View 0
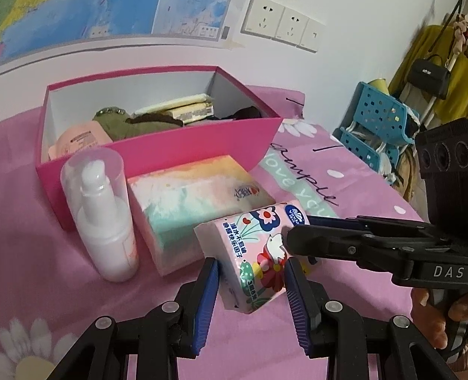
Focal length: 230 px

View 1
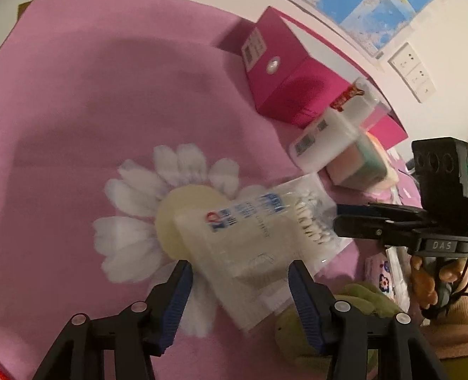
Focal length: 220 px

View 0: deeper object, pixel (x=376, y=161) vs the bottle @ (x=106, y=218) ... pixel (x=376, y=161)
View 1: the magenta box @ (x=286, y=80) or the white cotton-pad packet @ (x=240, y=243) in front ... white cotton-pad packet
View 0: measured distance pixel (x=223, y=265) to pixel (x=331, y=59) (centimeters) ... 69
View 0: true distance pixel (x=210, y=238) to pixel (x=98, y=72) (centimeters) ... 36
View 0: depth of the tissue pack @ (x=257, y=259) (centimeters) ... 12
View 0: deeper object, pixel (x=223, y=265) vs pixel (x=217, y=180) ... pixel (x=217, y=180)
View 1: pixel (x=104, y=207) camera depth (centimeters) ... 12
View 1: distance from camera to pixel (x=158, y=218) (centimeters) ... 13
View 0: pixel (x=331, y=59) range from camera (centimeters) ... 56
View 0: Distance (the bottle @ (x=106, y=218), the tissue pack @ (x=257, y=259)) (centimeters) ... 10
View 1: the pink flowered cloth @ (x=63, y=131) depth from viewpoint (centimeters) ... 12
